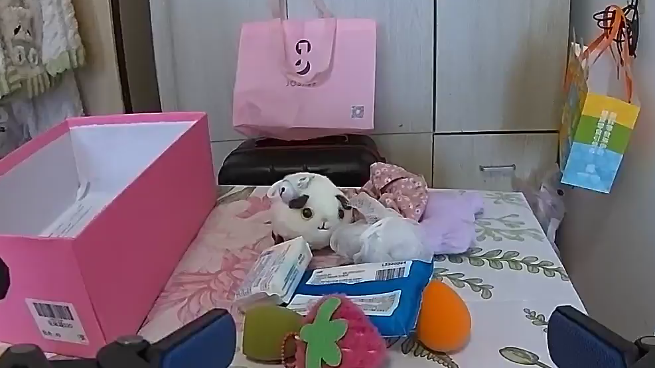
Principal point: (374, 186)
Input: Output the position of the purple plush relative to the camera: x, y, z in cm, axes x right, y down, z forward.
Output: (5.2, 2.3, 45.0)
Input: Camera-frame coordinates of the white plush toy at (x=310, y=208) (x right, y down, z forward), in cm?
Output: (-7.1, 0.6, 44.0)
